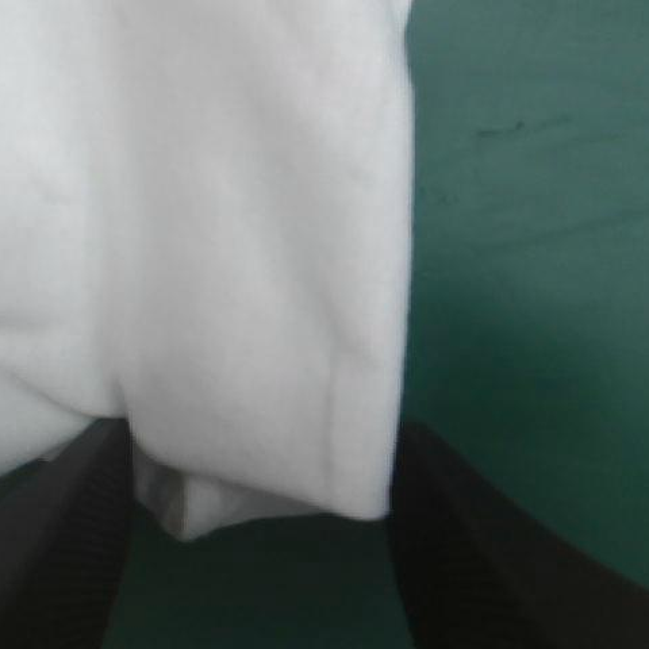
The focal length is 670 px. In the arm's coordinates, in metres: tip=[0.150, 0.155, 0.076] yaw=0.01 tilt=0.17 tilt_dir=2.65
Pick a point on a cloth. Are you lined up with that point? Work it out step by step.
Cloth: pixel (102, 208)
Spot straight below the gripper: (259, 468)
Offset right in the picture: about -0.028 m
Offset up in the picture: about 0.047 m
Picture right, in the arm's axes = (cos(yaw), sin(yaw)) = (cos(0.01), sin(0.01)) = (1.000, 0.010)
Picture up, in the arm's axes = (-sin(yaw), cos(yaw)) = (-0.010, 1.000)
Move = offset right * picture right + offset up * picture up = -0.028 * (1.000, 0.010) + 0.047 * (-0.010, 1.000) = (-0.028, 0.047) m
New position = tip + move = (0.150, 0.155) + (-0.028, 0.047) = (0.122, 0.202) m
Distance to move = sqrt((-0.028)^2 + 0.047^2) = 0.055 m
Lined up (within 0.02 m)? 0.055 >= 0.02, so no
